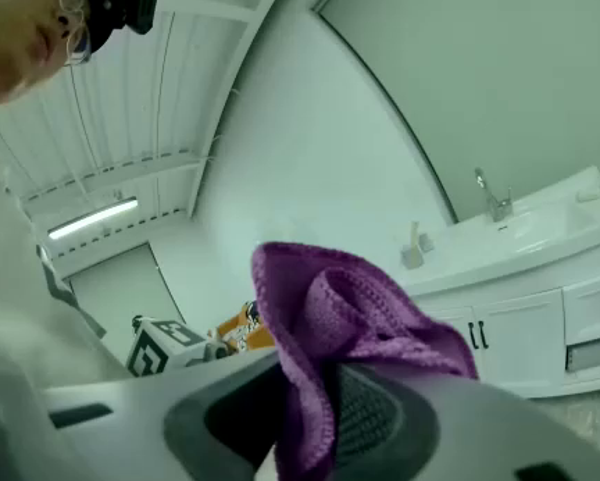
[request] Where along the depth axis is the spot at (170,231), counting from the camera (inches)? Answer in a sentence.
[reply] In camera coordinates, the spot at (170,231) has a depth of 146.6 inches.
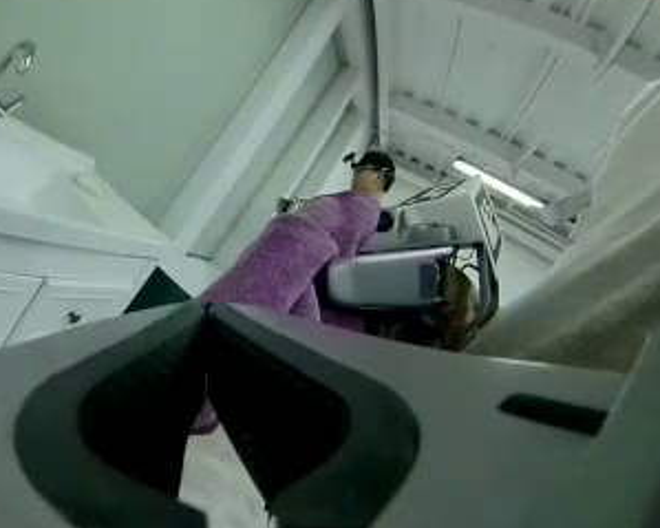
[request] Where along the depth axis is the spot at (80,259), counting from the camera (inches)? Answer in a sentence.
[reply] In camera coordinates, the spot at (80,259) has a depth of 23.2 inches.
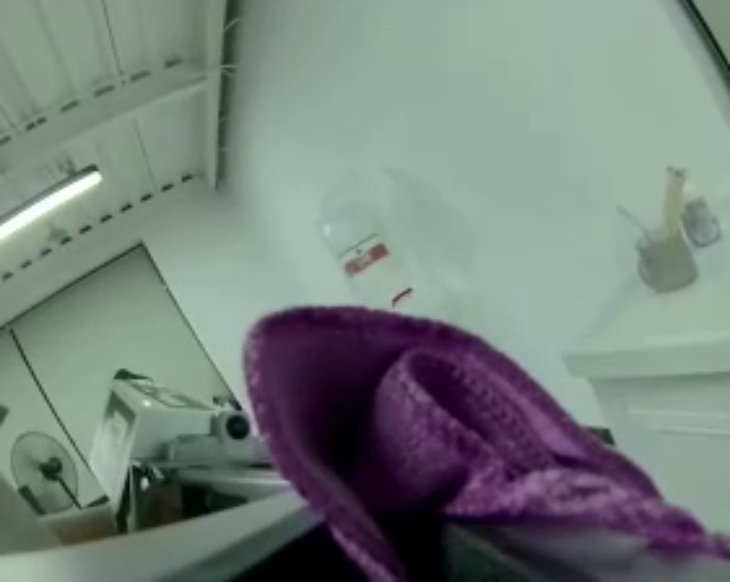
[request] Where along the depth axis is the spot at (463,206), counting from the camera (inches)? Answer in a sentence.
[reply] In camera coordinates, the spot at (463,206) has a depth of 54.0 inches.
